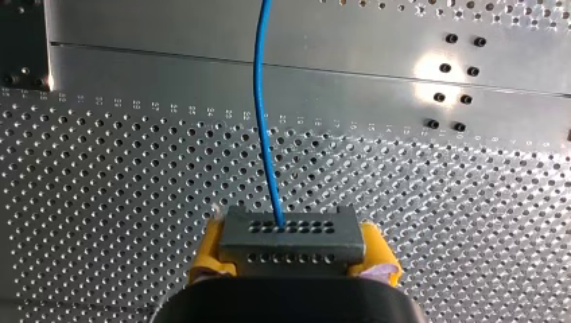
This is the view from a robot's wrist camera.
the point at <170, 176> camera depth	46.8 cm.
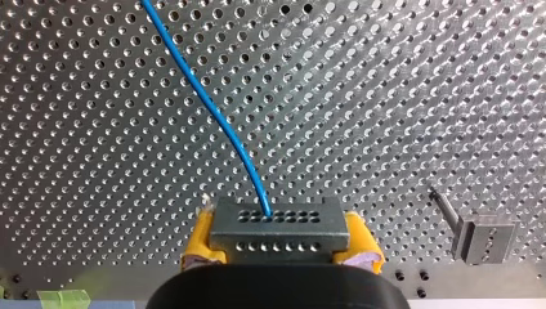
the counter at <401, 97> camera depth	37.6 cm.
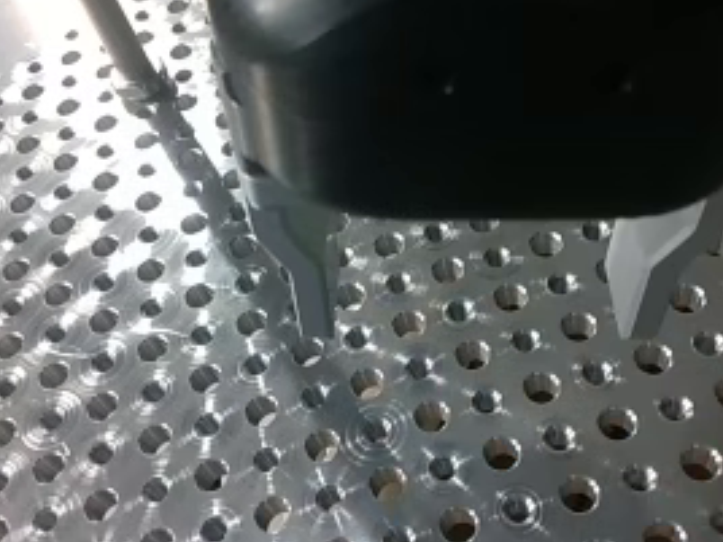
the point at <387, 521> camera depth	18.9 cm.
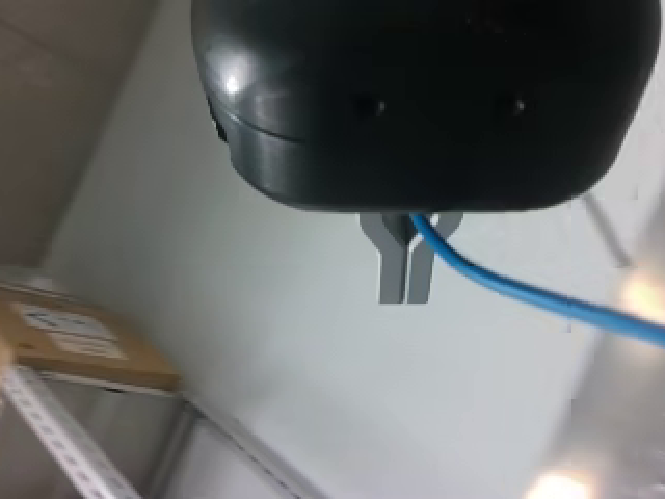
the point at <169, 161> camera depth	191.7 cm.
